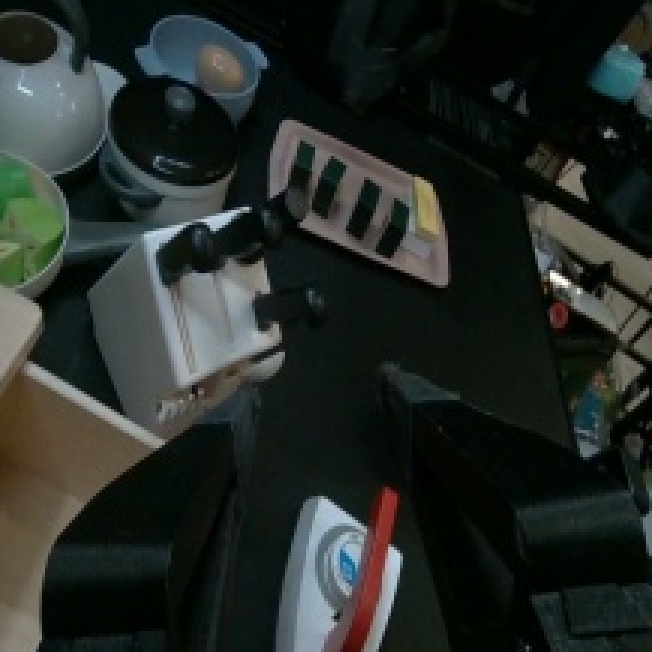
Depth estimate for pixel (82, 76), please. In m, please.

0.313 m

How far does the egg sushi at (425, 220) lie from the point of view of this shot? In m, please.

0.429 m

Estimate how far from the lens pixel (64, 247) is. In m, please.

0.276 m

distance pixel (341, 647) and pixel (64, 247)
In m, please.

0.228 m

